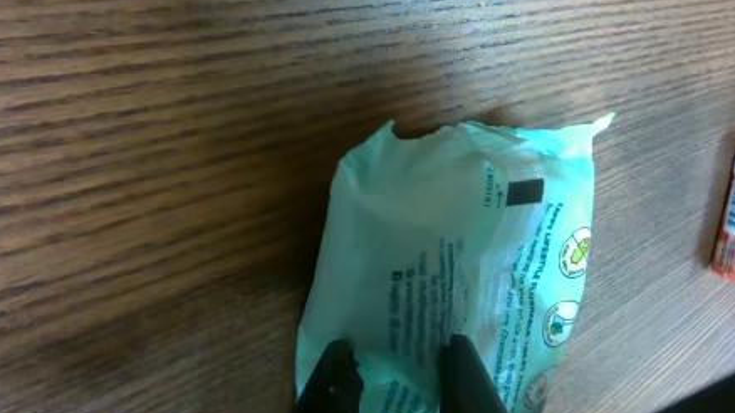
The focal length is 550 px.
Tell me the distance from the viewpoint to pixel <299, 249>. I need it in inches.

4.3

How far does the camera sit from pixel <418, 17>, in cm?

10.7

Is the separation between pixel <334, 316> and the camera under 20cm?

Yep.

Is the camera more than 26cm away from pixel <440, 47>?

Nope.

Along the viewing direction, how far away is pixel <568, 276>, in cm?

12.6

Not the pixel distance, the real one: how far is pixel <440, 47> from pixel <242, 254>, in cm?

5.8

